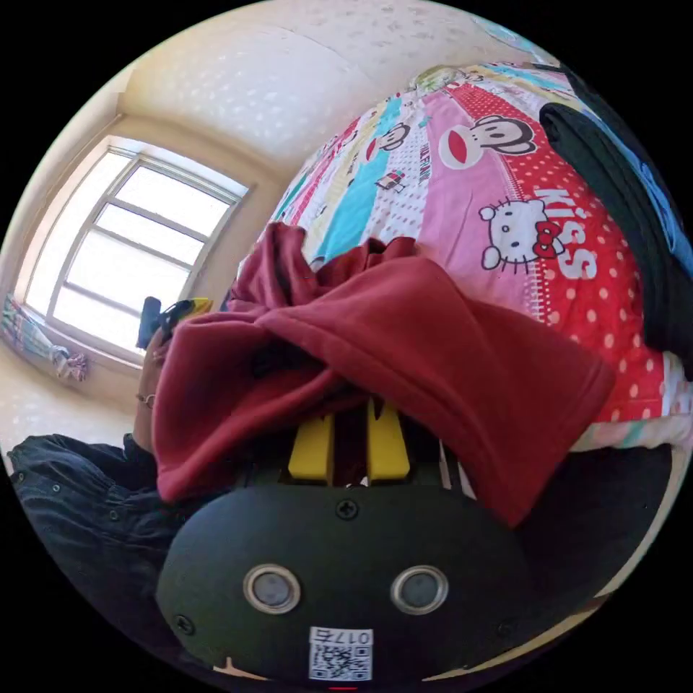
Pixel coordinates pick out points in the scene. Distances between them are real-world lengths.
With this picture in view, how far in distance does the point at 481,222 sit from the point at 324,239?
0.868 feet

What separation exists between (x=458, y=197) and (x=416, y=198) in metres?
0.068

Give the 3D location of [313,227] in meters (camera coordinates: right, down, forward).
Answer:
(-0.073, -0.271, 0.388)

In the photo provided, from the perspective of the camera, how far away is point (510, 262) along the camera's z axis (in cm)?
9.7

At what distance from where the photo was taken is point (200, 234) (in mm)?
1138

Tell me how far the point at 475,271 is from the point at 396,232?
0.119 meters

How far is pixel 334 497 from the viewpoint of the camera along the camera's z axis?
0.047m

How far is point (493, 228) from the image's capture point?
4.30 inches

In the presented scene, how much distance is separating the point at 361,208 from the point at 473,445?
34.4 cm

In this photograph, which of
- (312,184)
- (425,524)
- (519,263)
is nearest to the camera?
(425,524)

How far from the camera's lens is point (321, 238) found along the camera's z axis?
0.328 metres

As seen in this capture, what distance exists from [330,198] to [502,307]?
46.3cm

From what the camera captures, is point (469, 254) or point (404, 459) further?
point (469, 254)

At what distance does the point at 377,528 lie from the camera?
39mm

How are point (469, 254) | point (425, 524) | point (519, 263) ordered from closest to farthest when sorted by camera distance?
point (425, 524)
point (519, 263)
point (469, 254)

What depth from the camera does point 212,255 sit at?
1.150 m

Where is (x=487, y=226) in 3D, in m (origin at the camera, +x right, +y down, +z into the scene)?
(0.106, -0.095, 0.113)

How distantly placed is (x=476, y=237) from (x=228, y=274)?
1522 millimetres

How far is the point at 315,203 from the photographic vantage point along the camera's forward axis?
1.509 ft

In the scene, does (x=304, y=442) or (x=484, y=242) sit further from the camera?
(x=484, y=242)

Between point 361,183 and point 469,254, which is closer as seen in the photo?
point 469,254

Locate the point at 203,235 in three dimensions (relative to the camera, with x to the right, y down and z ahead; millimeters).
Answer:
(-1092, -889, 1154)

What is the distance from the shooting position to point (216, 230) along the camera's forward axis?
117.3cm
